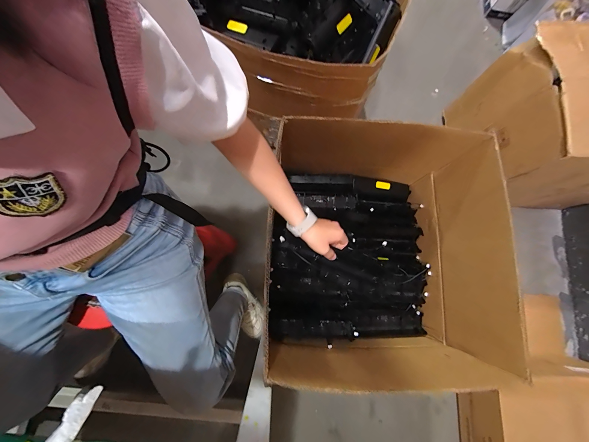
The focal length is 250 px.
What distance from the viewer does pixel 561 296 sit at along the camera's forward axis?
1.047 meters

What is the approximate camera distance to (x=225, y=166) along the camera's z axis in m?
1.101

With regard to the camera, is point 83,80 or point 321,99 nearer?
point 83,80

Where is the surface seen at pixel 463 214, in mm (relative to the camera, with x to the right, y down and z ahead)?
(480, -18, 710)

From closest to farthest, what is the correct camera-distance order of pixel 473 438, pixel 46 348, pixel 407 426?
pixel 46 348, pixel 473 438, pixel 407 426

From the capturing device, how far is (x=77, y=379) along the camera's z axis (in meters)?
0.875

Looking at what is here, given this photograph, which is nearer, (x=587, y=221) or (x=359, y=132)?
(x=359, y=132)

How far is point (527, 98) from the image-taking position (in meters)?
0.806

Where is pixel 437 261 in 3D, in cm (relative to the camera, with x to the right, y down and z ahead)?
(46.2, 12.9, 80.8)

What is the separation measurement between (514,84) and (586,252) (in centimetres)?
75.4

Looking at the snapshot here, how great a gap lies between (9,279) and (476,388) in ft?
2.539

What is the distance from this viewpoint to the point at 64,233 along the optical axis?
261 millimetres

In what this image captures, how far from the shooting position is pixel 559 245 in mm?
1094

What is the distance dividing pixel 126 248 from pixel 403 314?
818 mm

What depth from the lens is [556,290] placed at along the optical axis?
1.041 meters

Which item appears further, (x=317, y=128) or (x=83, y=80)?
(x=317, y=128)

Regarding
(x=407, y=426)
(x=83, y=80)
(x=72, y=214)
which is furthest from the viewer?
(x=407, y=426)

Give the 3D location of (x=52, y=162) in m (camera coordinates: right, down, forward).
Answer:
(-0.181, -0.044, 0.187)

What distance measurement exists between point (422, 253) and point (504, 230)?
32.5 cm

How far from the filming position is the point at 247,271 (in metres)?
0.997

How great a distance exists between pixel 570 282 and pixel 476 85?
906 millimetres

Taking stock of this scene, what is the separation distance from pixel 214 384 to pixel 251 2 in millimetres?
931

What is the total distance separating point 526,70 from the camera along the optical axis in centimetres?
77.9
